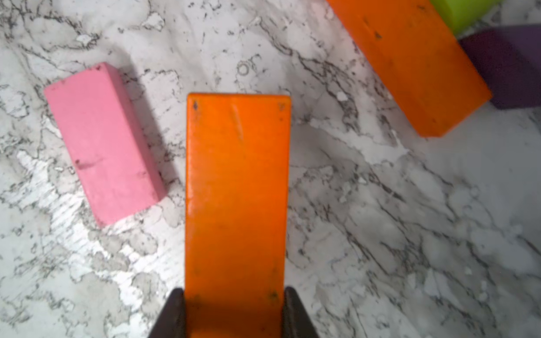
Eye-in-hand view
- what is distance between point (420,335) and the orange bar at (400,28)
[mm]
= 132
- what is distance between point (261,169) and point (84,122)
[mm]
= 83
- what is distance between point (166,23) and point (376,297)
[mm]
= 156
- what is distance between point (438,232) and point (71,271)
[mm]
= 174
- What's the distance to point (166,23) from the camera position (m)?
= 0.128
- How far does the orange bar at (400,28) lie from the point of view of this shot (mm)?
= 127
